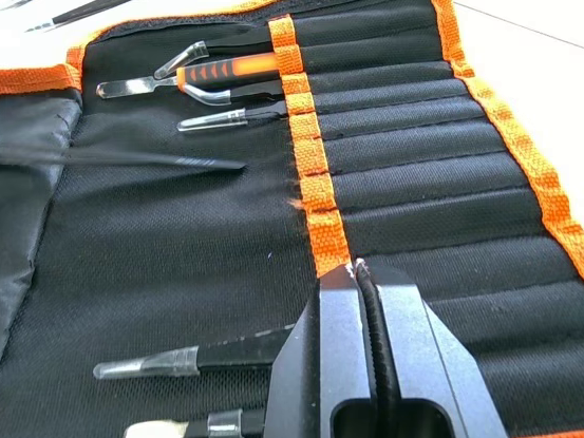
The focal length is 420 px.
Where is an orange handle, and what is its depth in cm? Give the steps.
Position in the image: (260, 67)
Endpoints: (178, 78), (277, 65)
Span in the image = sqrt((277 - 178)^2 + (78 - 65)^2) = 100 px
True span: about 4.2 cm
Depth = focal length * true span / span in the image = 420 * 4.2 / 100 = 17.6 cm
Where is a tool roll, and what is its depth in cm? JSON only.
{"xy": [394, 162], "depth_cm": 13.8}
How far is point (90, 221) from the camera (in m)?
0.139
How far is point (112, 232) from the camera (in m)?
0.135
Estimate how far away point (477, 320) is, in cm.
10.2
